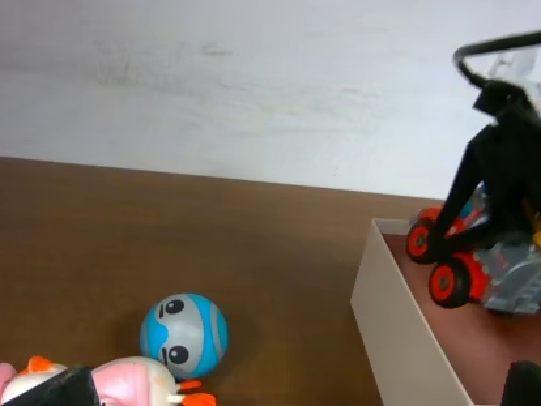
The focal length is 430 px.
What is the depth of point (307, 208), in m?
0.576
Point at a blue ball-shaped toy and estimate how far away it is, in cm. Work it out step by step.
Position in the image: (183, 337)
Endpoints: (150, 309), (221, 358)
Apparent size = √((221 - 150)² + (358 - 309)²) = 86 px
True size ≈ 5.7 cm
Distance = focal length · true size / apparent size = 430 · 5.7 / 86 = 28.5 cm
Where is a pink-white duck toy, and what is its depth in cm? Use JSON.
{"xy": [137, 387], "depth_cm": 23.3}
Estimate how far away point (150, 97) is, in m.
0.552
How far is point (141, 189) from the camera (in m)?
0.546
